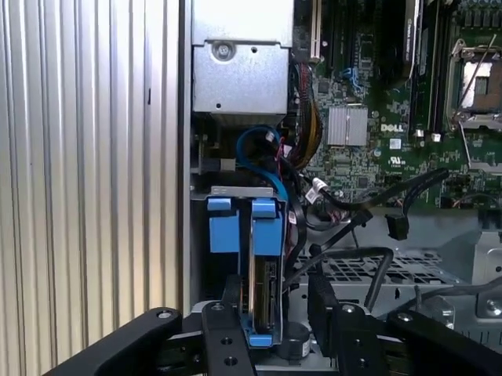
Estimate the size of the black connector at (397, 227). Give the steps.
Actual span: about 1.4 cm
Opposite edges: (397, 215), (397, 240)
Apparent span = 240 - 215 = 25 px
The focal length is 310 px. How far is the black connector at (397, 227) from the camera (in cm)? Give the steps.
Depth = focal length * actual span / apparent span = 310 * 1.4 / 25 = 17.4 cm
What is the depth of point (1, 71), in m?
0.356
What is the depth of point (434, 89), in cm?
33.6
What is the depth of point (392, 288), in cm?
29.1
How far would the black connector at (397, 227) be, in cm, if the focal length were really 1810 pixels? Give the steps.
Depth = focal length * actual span / apparent span = 1810 * 1.4 / 25 = 101.4 cm
